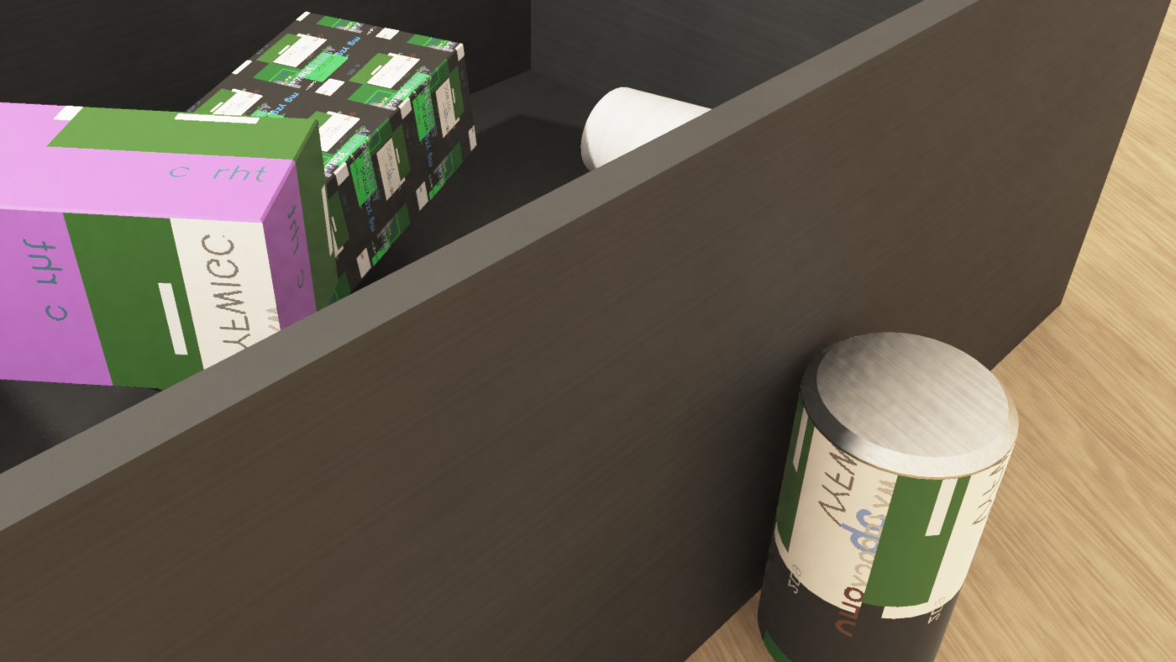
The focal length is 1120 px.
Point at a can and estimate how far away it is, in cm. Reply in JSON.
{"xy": [882, 499], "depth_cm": 33.0}
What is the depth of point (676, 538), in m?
0.351
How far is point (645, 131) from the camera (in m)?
0.591
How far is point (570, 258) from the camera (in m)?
0.240
